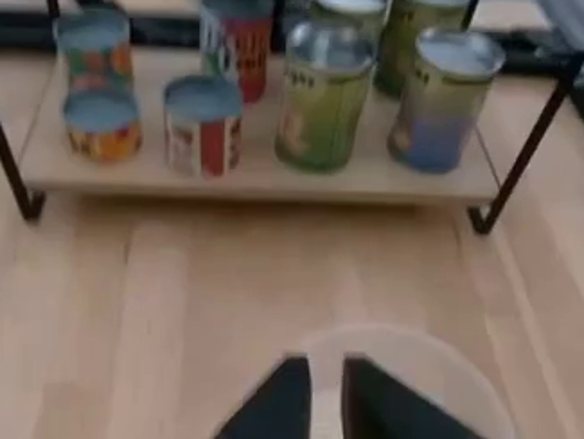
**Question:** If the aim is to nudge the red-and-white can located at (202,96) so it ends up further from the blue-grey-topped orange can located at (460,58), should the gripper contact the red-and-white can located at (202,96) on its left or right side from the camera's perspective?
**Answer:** right

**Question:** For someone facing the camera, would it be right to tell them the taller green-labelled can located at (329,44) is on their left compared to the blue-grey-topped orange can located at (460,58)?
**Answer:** no

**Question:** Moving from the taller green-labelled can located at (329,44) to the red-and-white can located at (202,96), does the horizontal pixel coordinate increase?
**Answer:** no

